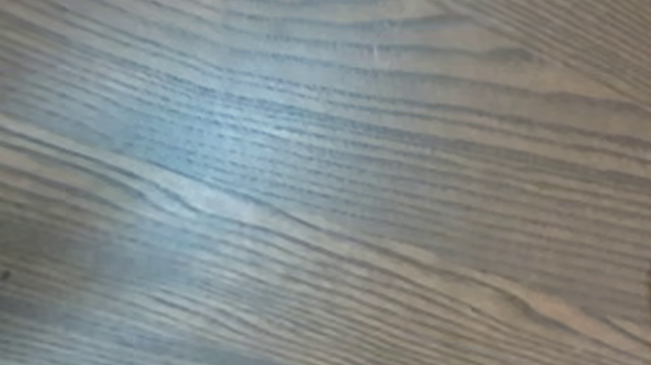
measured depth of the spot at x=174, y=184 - 30.1 centimeters
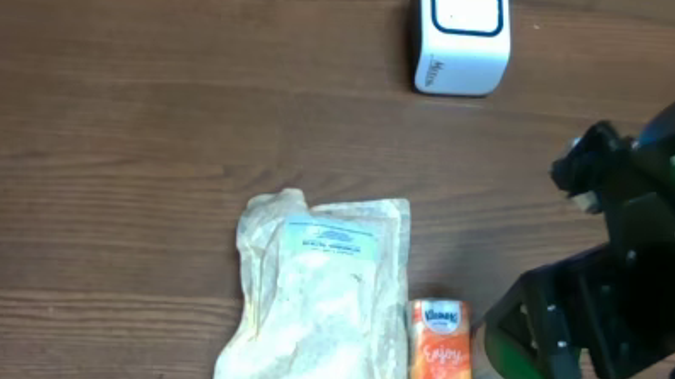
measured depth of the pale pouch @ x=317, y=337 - 41.5 centimeters
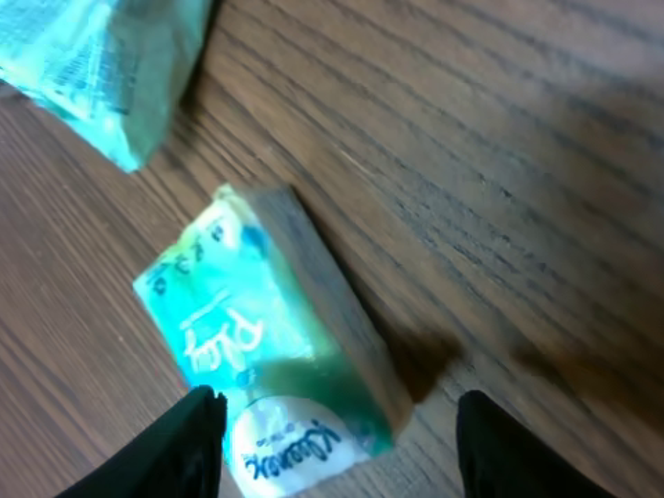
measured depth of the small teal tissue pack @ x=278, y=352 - 10.4 centimeters
